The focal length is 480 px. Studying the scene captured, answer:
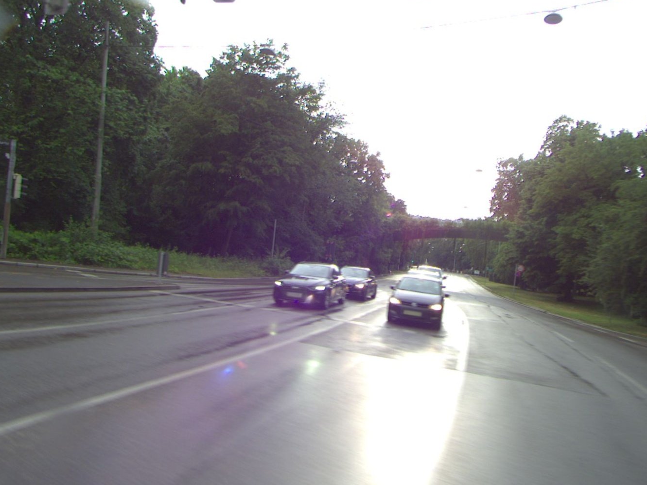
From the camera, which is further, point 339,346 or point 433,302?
point 433,302

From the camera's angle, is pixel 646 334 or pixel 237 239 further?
pixel 237 239

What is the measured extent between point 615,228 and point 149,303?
25.6 meters

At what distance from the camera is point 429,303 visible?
13651mm

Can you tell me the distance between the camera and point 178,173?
36.0 metres

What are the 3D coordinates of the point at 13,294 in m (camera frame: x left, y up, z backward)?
(6.76, -1.11, -10.70)

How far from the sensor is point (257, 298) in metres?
17.0

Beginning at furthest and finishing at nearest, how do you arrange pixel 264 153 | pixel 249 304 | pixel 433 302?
pixel 264 153 → pixel 249 304 → pixel 433 302

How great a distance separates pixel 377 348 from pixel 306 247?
1564 inches

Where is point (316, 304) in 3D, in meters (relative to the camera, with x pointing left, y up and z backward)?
(0.22, -1.88, -14.85)

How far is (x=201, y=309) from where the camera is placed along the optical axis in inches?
486

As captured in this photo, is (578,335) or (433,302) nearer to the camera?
(433,302)

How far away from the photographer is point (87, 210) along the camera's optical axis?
94.0 ft

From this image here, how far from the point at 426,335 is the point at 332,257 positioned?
38.1m

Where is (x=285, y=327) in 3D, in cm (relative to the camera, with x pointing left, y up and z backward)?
(85, -186, -1080)

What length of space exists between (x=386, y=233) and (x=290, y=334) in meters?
58.9

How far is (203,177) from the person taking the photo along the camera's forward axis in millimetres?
37292

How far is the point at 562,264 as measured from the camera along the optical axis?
134 ft

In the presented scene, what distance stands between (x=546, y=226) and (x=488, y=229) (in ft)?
69.7

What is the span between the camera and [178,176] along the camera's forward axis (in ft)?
119

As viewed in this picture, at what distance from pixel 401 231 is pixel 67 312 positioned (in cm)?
6054

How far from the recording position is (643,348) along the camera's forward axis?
53.3ft

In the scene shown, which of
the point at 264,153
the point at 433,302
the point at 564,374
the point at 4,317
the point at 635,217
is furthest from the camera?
the point at 264,153
